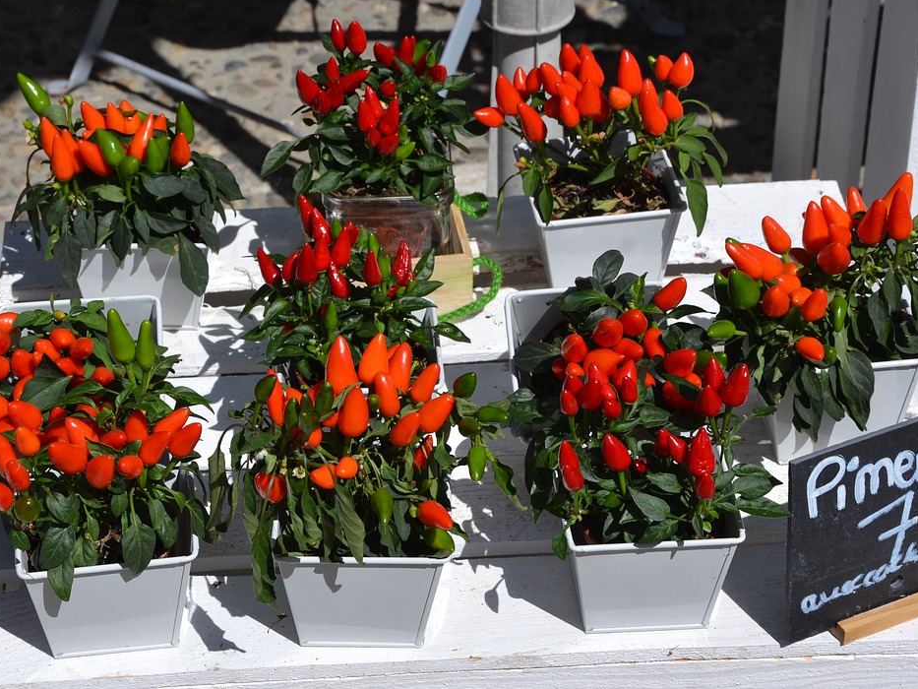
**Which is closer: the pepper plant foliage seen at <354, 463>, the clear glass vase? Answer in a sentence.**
The pepper plant foliage is the nearer one.

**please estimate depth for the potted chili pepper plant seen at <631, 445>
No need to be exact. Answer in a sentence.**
It's roughly 1.2 metres from the lens.

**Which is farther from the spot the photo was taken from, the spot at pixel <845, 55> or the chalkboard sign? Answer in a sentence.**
That's the spot at pixel <845, 55>.

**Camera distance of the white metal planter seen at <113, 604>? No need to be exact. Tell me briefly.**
1.3 metres, roughly.

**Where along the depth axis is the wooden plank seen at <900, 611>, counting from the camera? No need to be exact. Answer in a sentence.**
The depth is 1.3 metres.

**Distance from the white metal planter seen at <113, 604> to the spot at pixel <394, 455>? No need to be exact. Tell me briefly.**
Just about 0.2 metres.

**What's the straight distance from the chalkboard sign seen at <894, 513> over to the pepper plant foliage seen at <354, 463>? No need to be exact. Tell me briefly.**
About 0.4 metres apart.

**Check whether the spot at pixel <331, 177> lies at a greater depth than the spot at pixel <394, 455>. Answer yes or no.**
Yes

